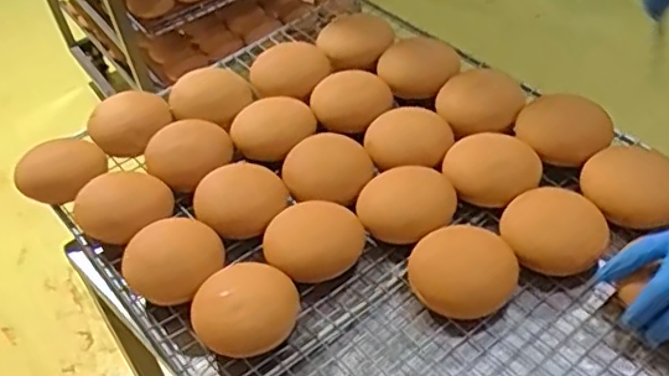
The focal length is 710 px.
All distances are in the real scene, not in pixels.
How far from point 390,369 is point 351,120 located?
32.4 cm

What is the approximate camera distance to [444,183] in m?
0.733

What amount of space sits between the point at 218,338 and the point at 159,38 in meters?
1.089

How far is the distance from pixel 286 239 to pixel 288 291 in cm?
7.5

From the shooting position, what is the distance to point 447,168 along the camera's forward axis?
755 mm

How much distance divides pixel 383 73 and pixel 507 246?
310 mm

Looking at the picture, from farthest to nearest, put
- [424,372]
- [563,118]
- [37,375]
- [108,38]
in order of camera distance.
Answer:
[108,38]
[37,375]
[563,118]
[424,372]

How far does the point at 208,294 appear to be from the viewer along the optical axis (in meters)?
0.643

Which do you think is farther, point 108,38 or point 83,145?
point 108,38

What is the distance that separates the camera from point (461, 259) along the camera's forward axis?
0.661 metres

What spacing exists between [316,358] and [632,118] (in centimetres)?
188.3

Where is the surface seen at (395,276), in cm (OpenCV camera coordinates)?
(6.0, 8.6, 69.5)

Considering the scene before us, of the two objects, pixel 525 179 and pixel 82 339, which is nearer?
pixel 525 179

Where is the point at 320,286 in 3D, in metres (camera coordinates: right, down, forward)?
(-0.014, 0.096, 0.693)

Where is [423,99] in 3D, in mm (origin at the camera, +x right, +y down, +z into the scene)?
(109, -109, 878)

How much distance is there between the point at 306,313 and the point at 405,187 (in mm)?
167

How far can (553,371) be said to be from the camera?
2.030 ft

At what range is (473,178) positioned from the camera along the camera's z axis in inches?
28.61

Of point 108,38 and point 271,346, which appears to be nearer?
point 271,346

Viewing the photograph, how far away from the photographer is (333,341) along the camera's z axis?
65.2cm

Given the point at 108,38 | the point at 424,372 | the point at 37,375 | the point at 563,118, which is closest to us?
the point at 424,372

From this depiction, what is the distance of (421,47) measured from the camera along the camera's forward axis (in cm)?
86.9

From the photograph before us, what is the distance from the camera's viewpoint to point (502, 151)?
722mm
